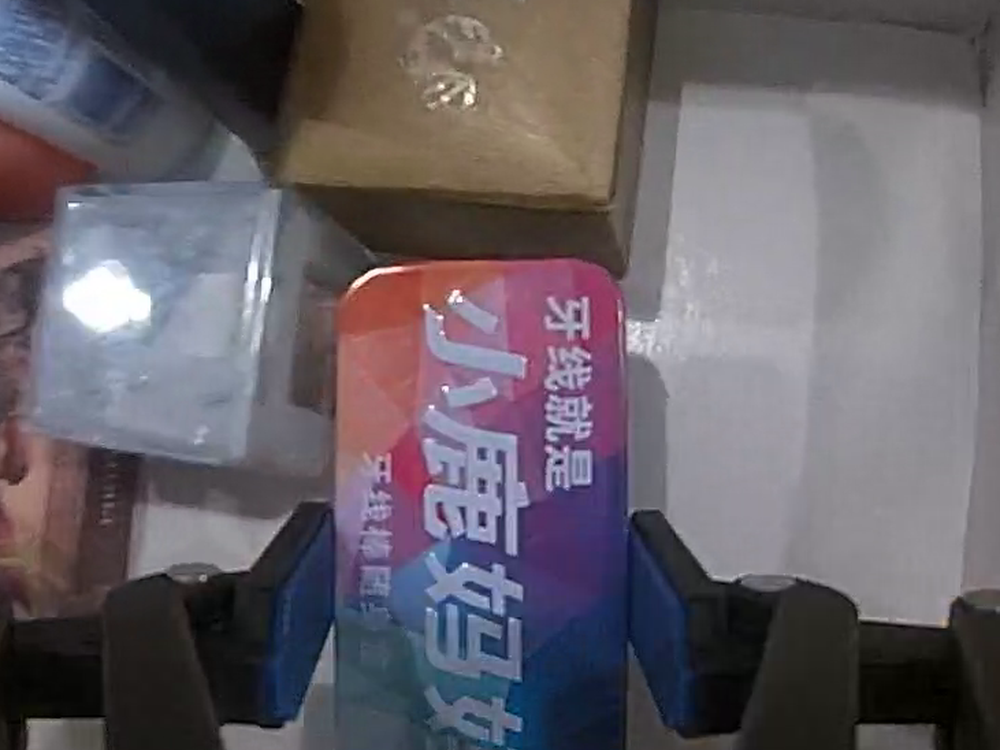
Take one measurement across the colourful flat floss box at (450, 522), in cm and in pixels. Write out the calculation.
Physical size ≈ 3.8 cm
Edge pixels: (336, 524), (630, 520)
Size in the image = sqrt((630 - 336)^2 + (524 - 520)^2) = 294 px
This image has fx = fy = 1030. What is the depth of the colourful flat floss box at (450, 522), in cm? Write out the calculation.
Depth = focal length * physical size / size in the image = 1030 * 3.8 / 294 = 13.3 cm
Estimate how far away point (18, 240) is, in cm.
19.6
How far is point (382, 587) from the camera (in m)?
0.129
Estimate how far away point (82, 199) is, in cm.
17.7
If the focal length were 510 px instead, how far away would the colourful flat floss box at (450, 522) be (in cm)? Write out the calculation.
Depth = focal length * physical size / size in the image = 510 * 3.8 / 294 = 6.6 cm
